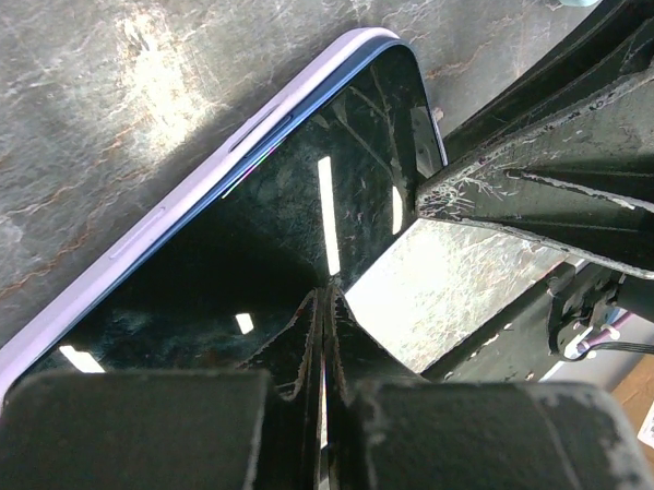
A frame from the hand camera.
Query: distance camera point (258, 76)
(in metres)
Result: Estimated at 0.119 m.
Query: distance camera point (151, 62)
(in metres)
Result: Estimated at 0.102 m.
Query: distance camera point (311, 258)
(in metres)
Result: Estimated at 0.143 m.
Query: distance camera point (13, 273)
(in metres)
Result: Estimated at 0.103 m.
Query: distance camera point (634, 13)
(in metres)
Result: Estimated at 0.115 m.
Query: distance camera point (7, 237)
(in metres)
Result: Estimated at 0.100 m.
